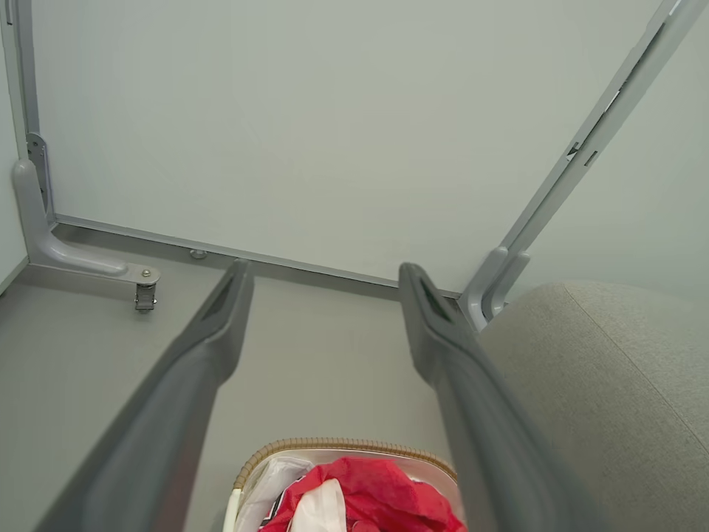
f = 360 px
- Say the depth of point x=631, y=400. Tell me briefly.
- Depth: 0.467 metres.
- For this image, determine the depth of the clothing located at x=374, y=491. Tell me briefly.
- Roughly 0.419 metres from the viewpoint.
- Measure the seat located at x=619, y=398 to the basket located at x=315, y=447, straight line. Tell me briefly.
- Just about 0.381 metres.
- For point x=323, y=406 and the seat located at x=619, y=398, which is farther from the camera? Answer in a sentence.
- It's point x=323, y=406.
